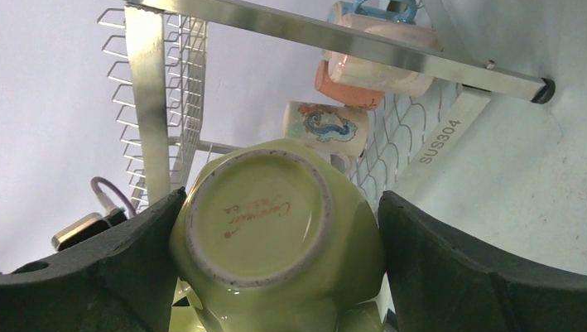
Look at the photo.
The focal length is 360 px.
**Distance of point column 310, row 246 from camera < 7 cm? Reply YES or NO.**
NO.

**How much distance separates the camera from point column 569, row 166 (centimeters)?**
28.8

**Depth of point column 554, row 108 from the viewer (centimeters)?**
31.0

**How far away from the viewer does point column 310, row 249 sit (centimeters)?**
9.8

**How far is point column 418, row 35 from me, looking through this camera (centimeters)?**
38.1

**What depth would a depth sensor at the camera report for point column 315, row 246 (centimeters)?**
9.9

**Determine whether point column 478, row 312 is positioned at a distance of less than 20 cm from the camera. Reply YES or NO.**
YES.

